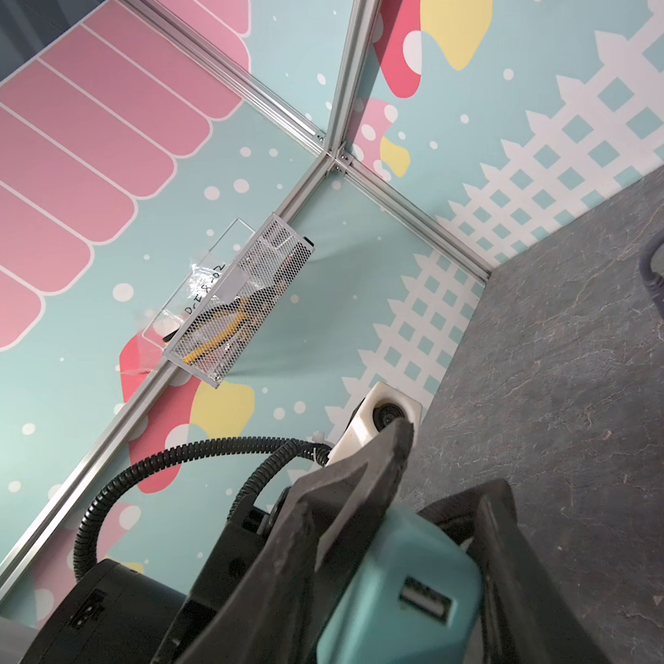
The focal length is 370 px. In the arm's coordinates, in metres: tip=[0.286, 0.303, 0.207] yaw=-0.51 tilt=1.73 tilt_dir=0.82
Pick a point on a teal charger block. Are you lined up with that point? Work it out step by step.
Teal charger block: at (405, 593)
Where the gripper would land if lowered straight down: (390, 533)
Error right in the picture ≈ 0.000 m
Error up in the picture ≈ -0.015 m
Picture right, in the arm's axes = (cos(yaw), sin(yaw)) = (cos(-0.51), sin(-0.51)) = (0.873, -0.488)
Picture up, in the arm's axes = (-sin(yaw), cos(yaw)) = (0.488, 0.873)
Move = error right × picture right + error up × picture up = 0.000 × (0.873, -0.488) + (-0.015) × (0.488, 0.873) = (-0.007, -0.013) m
New position = tip + move = (0.286, 0.303) + (-0.007, -0.013) = (0.279, 0.290) m
Length of the move = √((-0.007)² + (-0.013)²) = 0.015 m
Lined up (within 0.02 m)? 0.015 < 0.02, so yes
